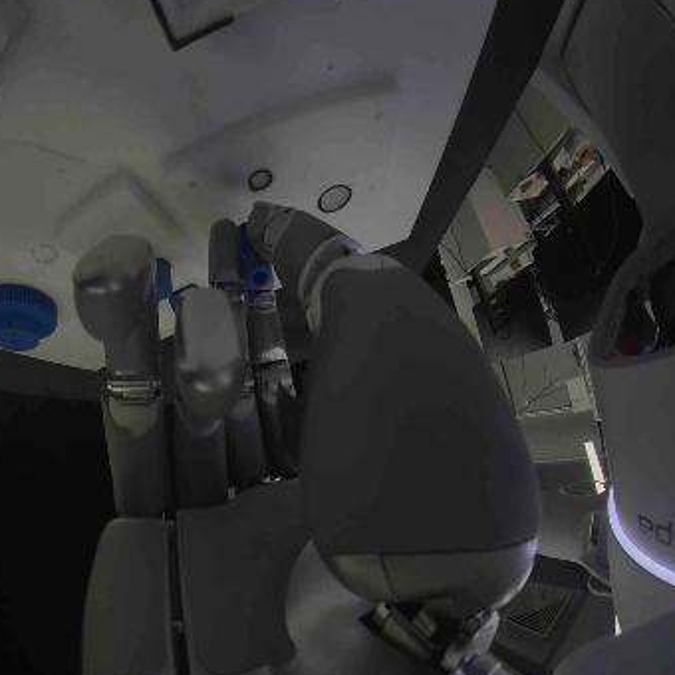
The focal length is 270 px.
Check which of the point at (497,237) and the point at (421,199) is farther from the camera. point at (497,237)
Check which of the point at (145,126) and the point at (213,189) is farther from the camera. point at (213,189)
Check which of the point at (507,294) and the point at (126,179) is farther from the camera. point at (507,294)
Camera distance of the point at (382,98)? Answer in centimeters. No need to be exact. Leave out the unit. 10
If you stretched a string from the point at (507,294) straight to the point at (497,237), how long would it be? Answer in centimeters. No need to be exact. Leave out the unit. 29
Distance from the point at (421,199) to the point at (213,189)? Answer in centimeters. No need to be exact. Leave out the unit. 16
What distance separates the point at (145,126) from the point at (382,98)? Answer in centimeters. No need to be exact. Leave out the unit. 10
